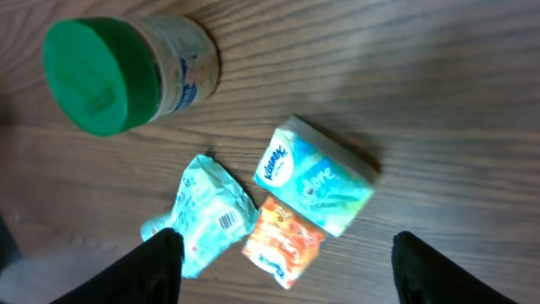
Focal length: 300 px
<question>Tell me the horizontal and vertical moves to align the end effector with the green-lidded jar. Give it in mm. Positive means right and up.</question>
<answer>(-86, +39)</answer>
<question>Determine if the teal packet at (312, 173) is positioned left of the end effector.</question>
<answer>no</answer>
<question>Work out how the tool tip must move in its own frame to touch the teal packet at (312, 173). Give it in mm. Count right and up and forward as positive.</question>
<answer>(+11, -32, +94)</answer>
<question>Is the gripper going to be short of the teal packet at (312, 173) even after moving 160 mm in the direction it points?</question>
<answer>no</answer>
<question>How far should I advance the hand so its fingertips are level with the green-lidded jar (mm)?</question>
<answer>88</answer>
